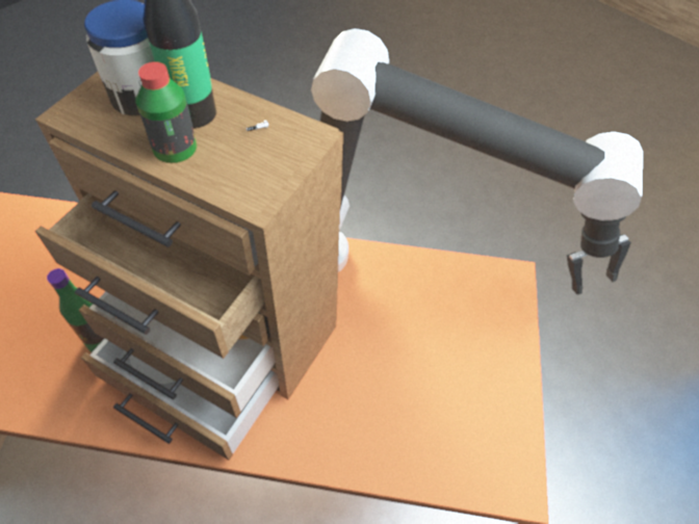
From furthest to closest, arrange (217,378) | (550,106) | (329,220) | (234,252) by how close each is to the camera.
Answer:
(550,106) → (217,378) → (329,220) → (234,252)

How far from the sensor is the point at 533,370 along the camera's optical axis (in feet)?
3.63

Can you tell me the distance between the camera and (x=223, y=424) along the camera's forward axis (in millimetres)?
1002

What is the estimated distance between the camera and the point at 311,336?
3.301 ft

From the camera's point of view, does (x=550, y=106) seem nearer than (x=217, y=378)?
No

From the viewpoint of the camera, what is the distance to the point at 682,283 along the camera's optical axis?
2.07 meters

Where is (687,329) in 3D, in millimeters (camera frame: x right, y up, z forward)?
(1130, -225, 1963)

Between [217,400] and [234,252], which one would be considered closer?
[234,252]

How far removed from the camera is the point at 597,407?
70.55 inches

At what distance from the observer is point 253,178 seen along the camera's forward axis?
676 mm

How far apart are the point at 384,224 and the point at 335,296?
117.0cm

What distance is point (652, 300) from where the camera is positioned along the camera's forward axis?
6.635ft

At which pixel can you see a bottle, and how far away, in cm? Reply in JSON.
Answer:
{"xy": [164, 114], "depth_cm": 62.5}

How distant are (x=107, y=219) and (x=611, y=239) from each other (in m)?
0.81

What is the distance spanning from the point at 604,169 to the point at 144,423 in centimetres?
83.1

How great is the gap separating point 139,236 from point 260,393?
13.09 inches

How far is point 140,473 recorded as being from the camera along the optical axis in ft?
5.31

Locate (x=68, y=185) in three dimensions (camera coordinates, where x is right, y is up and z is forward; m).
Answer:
(-1.129, 0.307, 2.238)

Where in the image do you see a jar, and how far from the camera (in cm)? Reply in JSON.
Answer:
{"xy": [119, 50], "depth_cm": 64.8}
